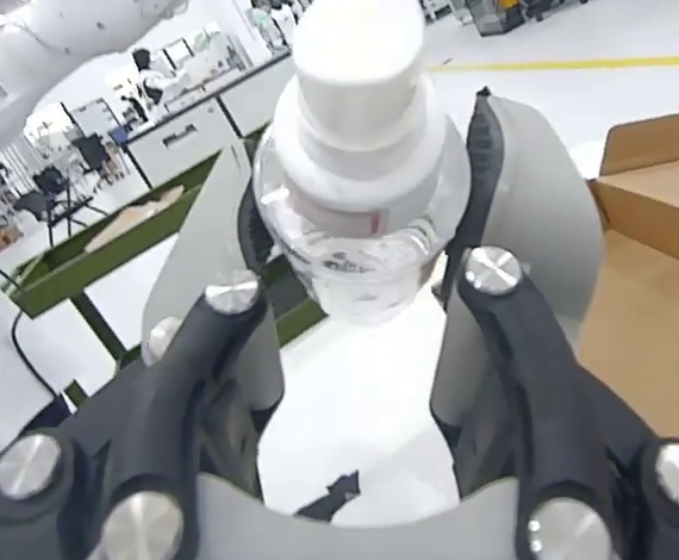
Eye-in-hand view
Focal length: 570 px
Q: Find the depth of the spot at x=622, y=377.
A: 46.2 cm
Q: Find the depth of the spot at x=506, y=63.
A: 346.7 cm
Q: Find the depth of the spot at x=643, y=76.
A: 218.9 cm
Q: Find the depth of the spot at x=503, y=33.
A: 434.8 cm
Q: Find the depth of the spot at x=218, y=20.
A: 579.8 cm
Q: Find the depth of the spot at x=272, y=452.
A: 65.8 cm
